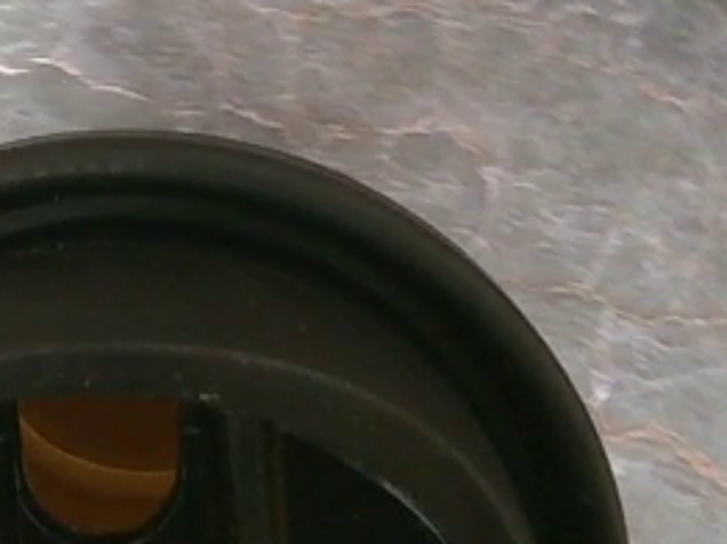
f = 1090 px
Which lies at a shorter distance from the camera: the surface at (192, 539) or the surface at (259, 43)? The surface at (192, 539), by the look of it.
Camera distance of the surface at (509, 56)? Looks like 20.4cm.
Compared with the surface at (570, 165), is the surface at (201, 231) farther from the camera? Reply YES or NO. NO
Please report the distance between the lens and the surface at (34, 409). I'd say 7.8cm.
distance from camera to the surface at (56, 409)? 7.8cm, roughly.
Roughly how far is the surface at (34, 409) from the surface at (259, 43) in the actual scene? The distance is about 12.8cm.
How long would a straight line from the surface at (192, 539) to the surface at (509, 56) be? The distance is about 13.9cm.
